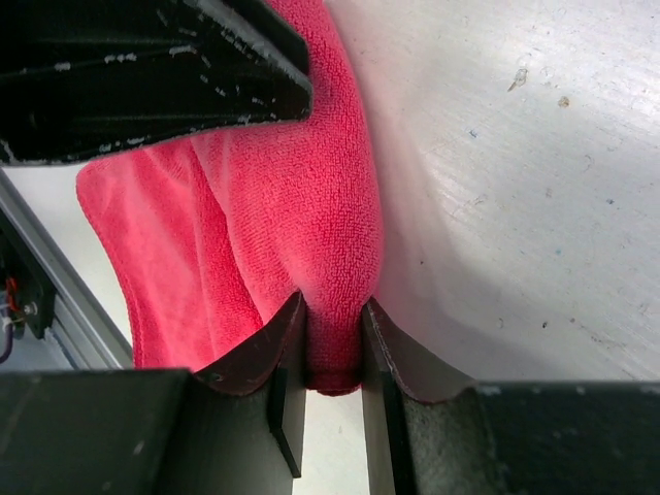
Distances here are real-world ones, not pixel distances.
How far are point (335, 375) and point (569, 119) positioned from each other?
0.339 feet

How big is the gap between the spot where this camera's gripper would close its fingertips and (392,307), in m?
0.027

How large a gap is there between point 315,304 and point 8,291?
0.437 metres

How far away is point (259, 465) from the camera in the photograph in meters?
0.068

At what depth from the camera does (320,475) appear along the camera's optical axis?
8.06 inches

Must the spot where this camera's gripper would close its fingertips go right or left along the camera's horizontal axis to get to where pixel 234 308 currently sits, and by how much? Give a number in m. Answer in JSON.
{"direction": "left", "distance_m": 0.043}

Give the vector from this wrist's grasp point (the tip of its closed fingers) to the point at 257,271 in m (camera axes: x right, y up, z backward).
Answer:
(-0.027, 0.012, 0.006)

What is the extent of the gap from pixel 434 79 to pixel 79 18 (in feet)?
0.337

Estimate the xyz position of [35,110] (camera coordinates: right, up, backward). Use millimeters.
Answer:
(-75, 35, -99)

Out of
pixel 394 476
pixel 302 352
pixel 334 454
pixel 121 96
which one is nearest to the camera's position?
pixel 394 476

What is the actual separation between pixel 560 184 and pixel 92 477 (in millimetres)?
130

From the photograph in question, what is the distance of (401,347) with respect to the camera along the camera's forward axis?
9.4 centimetres

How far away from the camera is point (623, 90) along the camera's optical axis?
10.8cm

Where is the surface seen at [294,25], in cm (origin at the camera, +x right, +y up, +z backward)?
(-1.5, 8.0, -14.0)

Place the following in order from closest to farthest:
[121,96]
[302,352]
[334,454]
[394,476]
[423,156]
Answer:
[394,476], [121,96], [302,352], [423,156], [334,454]

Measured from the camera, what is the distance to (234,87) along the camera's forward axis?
109 mm

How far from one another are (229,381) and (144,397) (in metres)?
0.038

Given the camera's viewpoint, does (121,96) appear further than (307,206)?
No

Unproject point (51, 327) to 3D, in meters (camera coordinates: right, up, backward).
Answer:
(-0.286, -0.073, -0.398)

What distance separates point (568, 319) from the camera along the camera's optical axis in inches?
4.93

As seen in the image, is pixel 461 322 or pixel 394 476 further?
pixel 461 322

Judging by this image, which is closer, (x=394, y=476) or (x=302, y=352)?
(x=394, y=476)

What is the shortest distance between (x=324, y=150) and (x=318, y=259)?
0.036 meters

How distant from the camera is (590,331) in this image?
0.401 ft

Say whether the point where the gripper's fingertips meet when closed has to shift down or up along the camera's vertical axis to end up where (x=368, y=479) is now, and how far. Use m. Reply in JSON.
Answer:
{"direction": "down", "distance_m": 0.086}

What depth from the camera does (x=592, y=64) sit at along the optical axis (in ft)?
0.364

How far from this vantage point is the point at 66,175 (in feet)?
1.065
